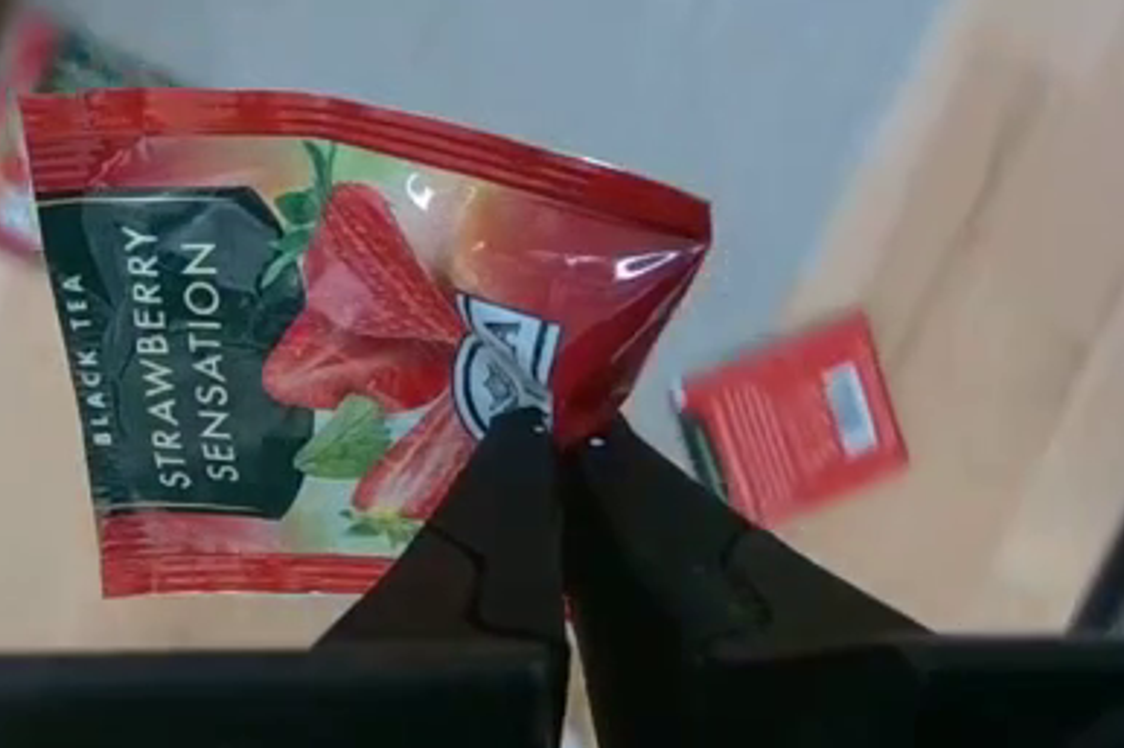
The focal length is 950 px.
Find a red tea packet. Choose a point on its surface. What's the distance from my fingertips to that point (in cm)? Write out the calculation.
Where the fingertips would meet: at (543, 437), depth: about 11.0 cm
Red tea packet: at (353, 275), depth: about 10.7 cm
Forward = object depth - fingertip depth = 10.7 - 11.0 = -0.3 cm
Right of the fingertips: about -2.2 cm
Down from the fingertips: about -1.9 cm
Total distance = sqrt(forward^2 + right^2 + down^2) = sqrt((-0.3)^2 + (-2.2)^2 + (-1.9)^2) = 2.9 cm
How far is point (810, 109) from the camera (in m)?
0.32
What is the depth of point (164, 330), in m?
0.11
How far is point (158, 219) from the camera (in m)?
0.11
